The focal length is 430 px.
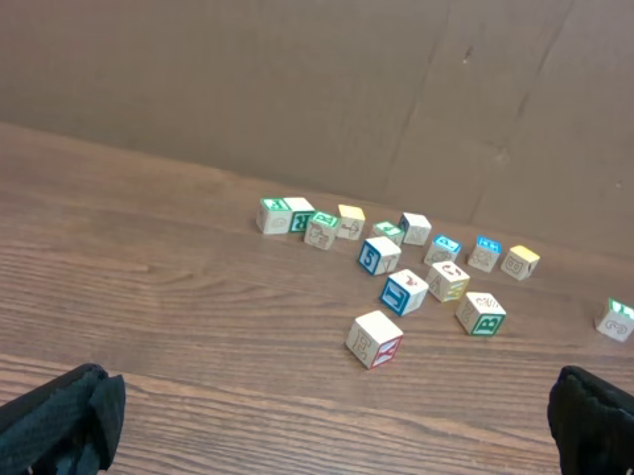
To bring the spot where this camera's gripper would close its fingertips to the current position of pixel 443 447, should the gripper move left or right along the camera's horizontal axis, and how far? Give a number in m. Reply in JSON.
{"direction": "right", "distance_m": 0.089}

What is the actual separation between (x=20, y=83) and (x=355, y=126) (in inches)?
18.55

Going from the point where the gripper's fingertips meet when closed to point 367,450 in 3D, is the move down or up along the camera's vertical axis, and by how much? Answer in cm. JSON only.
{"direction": "down", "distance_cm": 10.7}

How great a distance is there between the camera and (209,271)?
1.336 feet

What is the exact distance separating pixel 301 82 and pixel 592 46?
37.6 centimetres

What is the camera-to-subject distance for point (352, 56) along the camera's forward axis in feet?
1.815

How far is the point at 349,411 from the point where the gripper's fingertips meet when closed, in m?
0.232

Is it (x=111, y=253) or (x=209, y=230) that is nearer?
(x=111, y=253)

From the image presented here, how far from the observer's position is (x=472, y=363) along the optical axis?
0.383 meters

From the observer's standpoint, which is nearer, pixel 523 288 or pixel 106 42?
pixel 523 288

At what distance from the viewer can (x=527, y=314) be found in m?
0.475

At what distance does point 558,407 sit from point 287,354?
0.272 meters

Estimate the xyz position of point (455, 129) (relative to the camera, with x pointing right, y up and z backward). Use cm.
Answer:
(19.3, 15.0, -59.6)

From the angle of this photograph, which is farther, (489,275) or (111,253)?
(489,275)

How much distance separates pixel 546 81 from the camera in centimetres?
56.3

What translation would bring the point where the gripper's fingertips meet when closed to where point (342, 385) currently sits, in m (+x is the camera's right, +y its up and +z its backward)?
(0.020, -0.079, -0.230)

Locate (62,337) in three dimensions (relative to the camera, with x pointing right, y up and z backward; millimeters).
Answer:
(-180, -71, -303)

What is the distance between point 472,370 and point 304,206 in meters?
0.249

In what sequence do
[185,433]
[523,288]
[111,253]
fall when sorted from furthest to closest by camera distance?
[523,288] → [111,253] → [185,433]

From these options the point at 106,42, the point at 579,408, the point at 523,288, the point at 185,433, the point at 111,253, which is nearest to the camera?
the point at 579,408

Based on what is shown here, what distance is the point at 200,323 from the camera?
34.6 cm

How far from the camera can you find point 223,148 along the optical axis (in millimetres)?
623

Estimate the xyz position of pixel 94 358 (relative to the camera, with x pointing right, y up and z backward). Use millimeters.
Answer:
(-153, -83, -294)

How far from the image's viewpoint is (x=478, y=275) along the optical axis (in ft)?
1.731

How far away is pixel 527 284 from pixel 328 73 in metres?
0.373

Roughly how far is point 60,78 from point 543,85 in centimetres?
65.6

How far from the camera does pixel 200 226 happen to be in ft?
1.553
